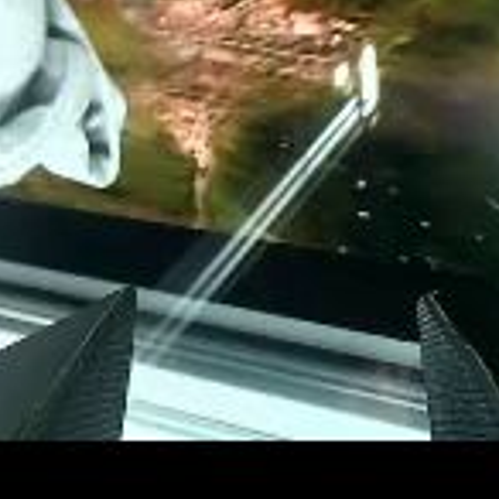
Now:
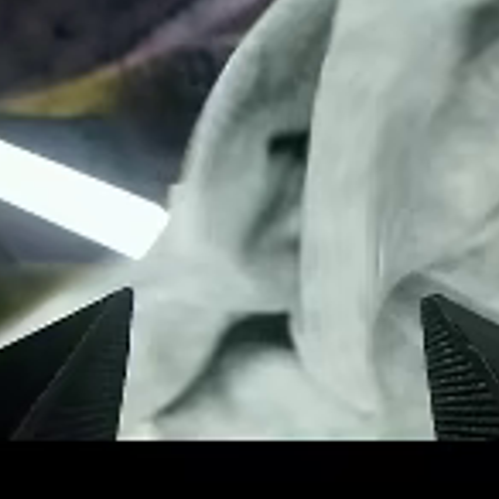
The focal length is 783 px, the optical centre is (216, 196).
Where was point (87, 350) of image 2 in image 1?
on the gripper
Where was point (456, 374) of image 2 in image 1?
on the gripper
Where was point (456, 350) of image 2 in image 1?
on the gripper
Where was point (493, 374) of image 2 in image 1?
on the gripper
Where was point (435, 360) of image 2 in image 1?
on the gripper
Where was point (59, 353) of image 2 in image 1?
on the gripper
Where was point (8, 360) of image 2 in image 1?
on the gripper
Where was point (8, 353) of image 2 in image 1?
on the gripper
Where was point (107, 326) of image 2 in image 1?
on the gripper
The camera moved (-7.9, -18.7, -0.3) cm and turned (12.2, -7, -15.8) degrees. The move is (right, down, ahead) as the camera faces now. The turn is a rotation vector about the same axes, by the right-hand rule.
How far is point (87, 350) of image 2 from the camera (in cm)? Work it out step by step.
Same point in image 1: it moves with the camera, so can't triangulate
Depth: about 13.5 cm
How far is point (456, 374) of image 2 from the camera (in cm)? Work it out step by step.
Same point in image 1: it moves with the camera, so can't triangulate
Depth: about 14.4 cm
